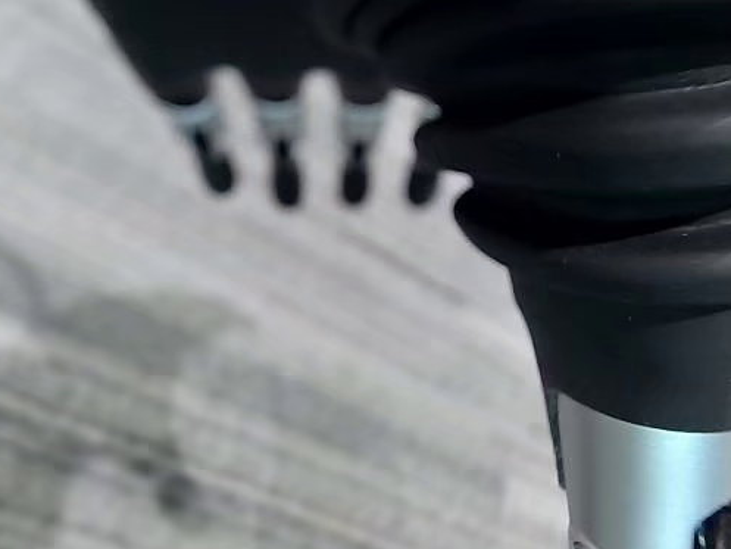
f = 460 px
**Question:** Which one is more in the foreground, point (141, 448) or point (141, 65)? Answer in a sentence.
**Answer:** Pretty sure it's point (141, 65).

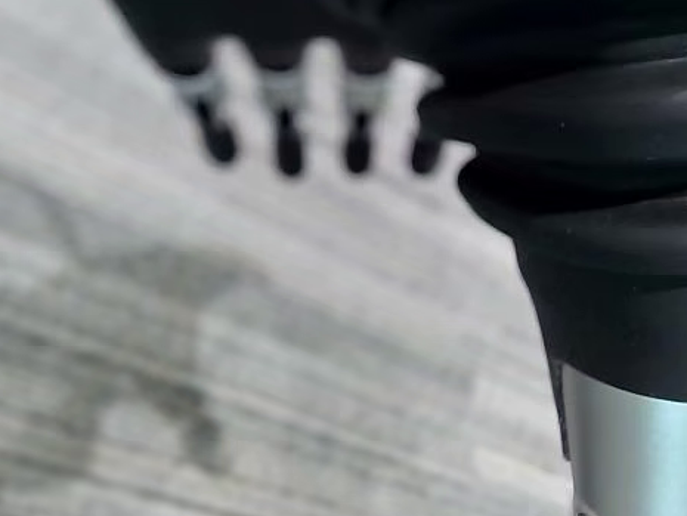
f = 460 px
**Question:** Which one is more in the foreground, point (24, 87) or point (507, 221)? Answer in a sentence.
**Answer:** Pretty sure it's point (507, 221).

